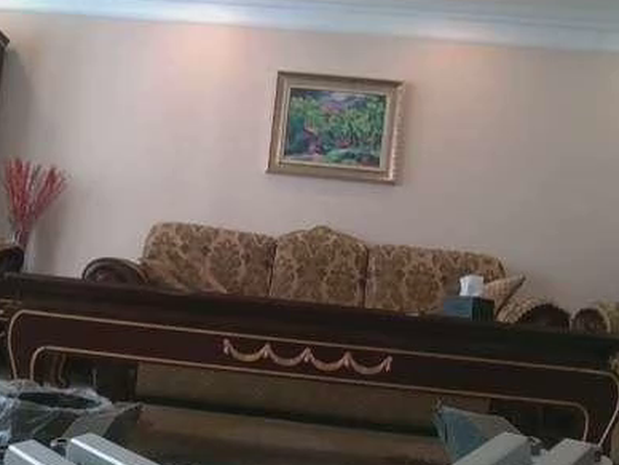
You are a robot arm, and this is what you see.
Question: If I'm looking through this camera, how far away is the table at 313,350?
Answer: Roughly 1.66 metres from the viewpoint.

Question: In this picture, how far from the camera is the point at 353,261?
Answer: Approximately 3.56 metres.

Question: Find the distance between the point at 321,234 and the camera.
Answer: Approximately 3.63 metres.

